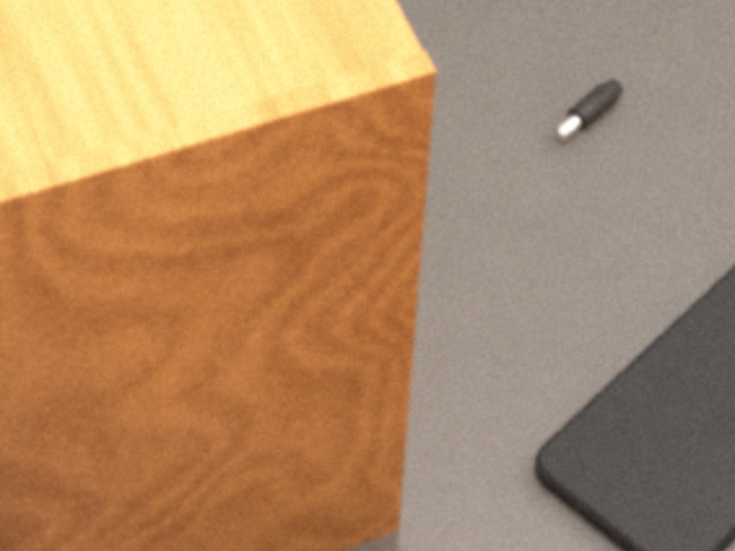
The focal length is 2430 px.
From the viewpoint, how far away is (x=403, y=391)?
2.558 feet

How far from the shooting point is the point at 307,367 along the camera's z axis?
0.745m

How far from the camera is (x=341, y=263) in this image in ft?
2.318

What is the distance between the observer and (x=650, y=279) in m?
0.923

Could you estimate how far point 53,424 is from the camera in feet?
2.344

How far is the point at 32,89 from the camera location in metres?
0.644

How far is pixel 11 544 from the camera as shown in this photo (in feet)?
2.492
